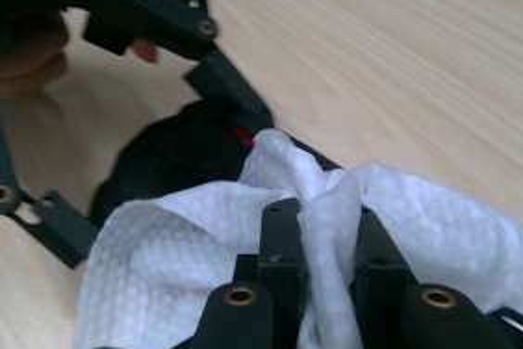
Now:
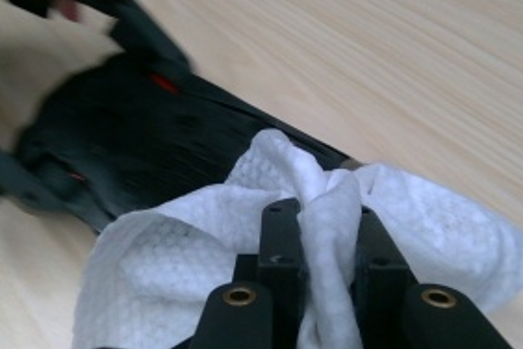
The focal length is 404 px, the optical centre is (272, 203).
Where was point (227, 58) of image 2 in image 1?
[304, 87]
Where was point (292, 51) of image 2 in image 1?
[373, 79]
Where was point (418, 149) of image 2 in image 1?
[521, 200]
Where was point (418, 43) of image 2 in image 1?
[512, 73]
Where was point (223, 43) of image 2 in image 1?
[299, 69]
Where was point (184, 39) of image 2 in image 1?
[258, 65]
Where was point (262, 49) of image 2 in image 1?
[341, 77]
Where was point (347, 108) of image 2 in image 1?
[439, 148]
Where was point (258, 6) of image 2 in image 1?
[334, 28]
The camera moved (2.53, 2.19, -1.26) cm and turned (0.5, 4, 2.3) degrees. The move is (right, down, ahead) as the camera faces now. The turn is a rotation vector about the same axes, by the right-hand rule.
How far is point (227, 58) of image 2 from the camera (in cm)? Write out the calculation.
Same point in image 1: (304, 87)
Lens distortion: small
Corrected for the turn = (304, 87) rotated by (-0.5, -4, -2.3) degrees = (271, 90)
Disparity in x = 271 - 227 = 44 px
Pixels from centre = 271 - 272 = -1 px
Depth = (focal length * move right - pixels from centre * move ahead) / disparity = (404 * 2.53 - (-1) * (-1.26)) / 44 = (1022.12 - 1.26) / 44 = 1020.86 / 44 = 23.2 cm
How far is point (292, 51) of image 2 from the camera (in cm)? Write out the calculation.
Same point in image 1: (373, 79)
Lens distortion: small
Corrected for the turn = (373, 79) rotated by (-0.5, -4, -2.3) degrees = (338, 81)
Disparity in x = 338 - 292 = 46 px
Pixels from centre = 338 - 272 = 66 px
Depth = (focal length * move right - pixels from centre * move ahead) / disparity = (404 * 2.53 - 66 * (-1.26)) / 46 = (1022.12 - (-83.16)) / 46 = 1105.28 / 46 = 24.0 cm
